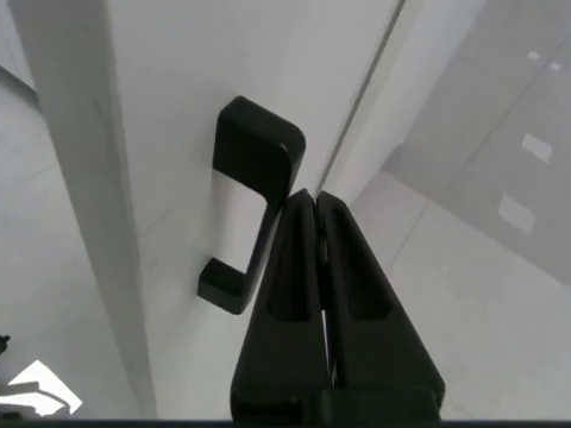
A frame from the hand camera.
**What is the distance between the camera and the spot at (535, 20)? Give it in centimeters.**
Roughly 72.6cm from the viewpoint.

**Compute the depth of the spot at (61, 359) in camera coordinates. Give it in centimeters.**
About 64.7cm from the camera.

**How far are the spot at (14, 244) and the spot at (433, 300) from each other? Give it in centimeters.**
Around 87.9cm, point to point.

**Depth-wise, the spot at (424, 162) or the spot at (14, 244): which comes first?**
The spot at (14, 244) is closer to the camera.

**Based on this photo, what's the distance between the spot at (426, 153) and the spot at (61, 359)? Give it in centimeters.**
approx 91.9cm

